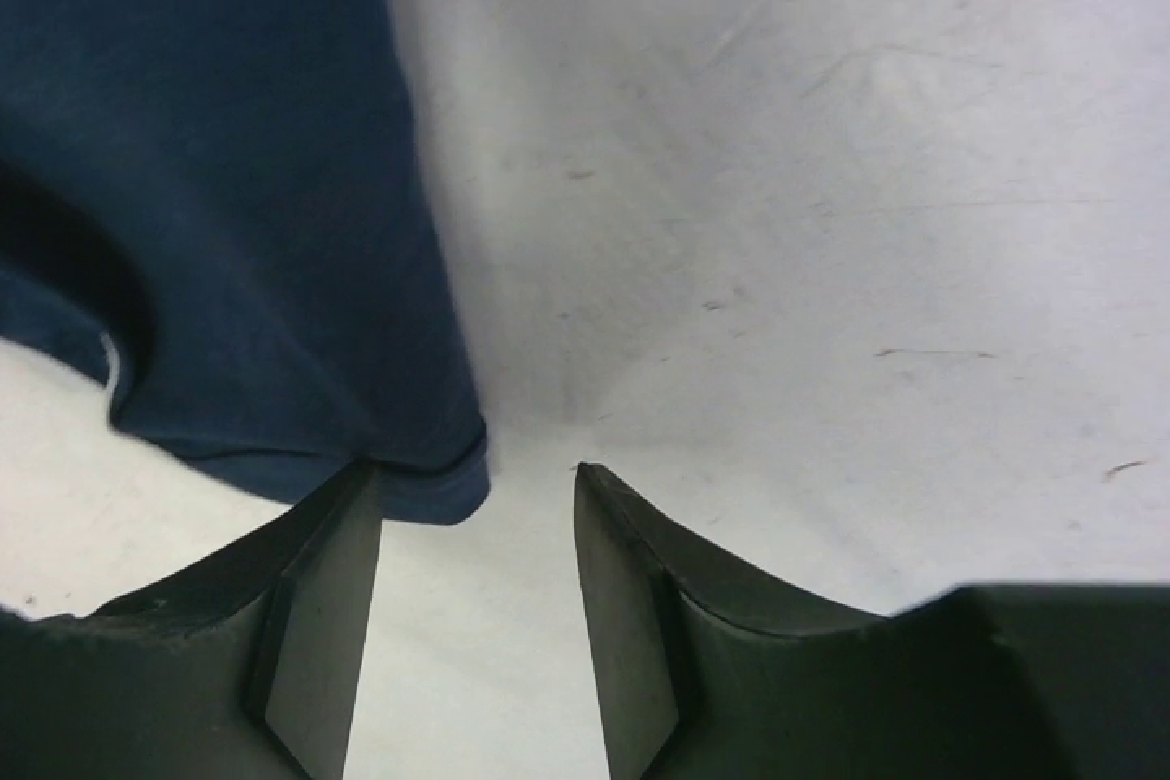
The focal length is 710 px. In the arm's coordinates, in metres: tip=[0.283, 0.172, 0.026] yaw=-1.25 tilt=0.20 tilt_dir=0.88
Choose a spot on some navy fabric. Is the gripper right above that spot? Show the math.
Navy fabric: at (122, 169)
Going straight down, the gripper lands at: (480, 436)
Error right in the picture ≈ -0.060 m
Error up in the picture ≈ 0.062 m
Picture right, in the arm's axes = (cos(yaw), sin(yaw)) = (cos(-1.25), sin(-1.25)) = (0.315, -0.949)
Picture up, in the arm's axes = (-sin(yaw), cos(yaw)) = (0.949, 0.315)
Move = error right × picture right + error up × picture up = -0.060 × (0.315, -0.949) + 0.062 × (0.949, 0.315) = (0.040, 0.076) m
Goal = tip + move = (0.283, 0.172) + (0.040, 0.076) = (0.323, 0.248) m
Length of the move = √(0.040² + 0.076²) = 0.086 m
Lined up (within 0.02 m)? 0.086 ≥ 0.02, so no
